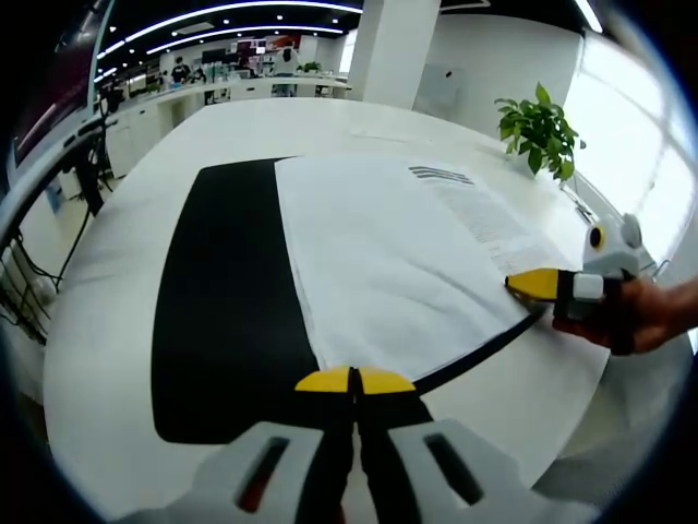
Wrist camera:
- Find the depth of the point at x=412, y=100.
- ~2.464 metres.
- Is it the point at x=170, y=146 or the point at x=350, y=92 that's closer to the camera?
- The point at x=170, y=146.
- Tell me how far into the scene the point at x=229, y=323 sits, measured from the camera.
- ~0.129 metres.
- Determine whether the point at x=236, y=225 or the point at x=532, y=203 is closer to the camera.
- The point at x=236, y=225.
